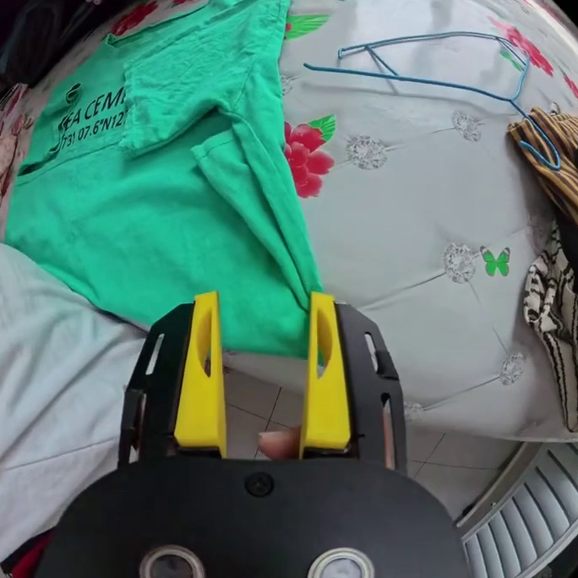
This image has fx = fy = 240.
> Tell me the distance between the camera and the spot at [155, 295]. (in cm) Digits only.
18.9
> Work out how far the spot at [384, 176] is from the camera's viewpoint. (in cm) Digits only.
17.2
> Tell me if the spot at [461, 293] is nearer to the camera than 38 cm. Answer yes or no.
Yes.
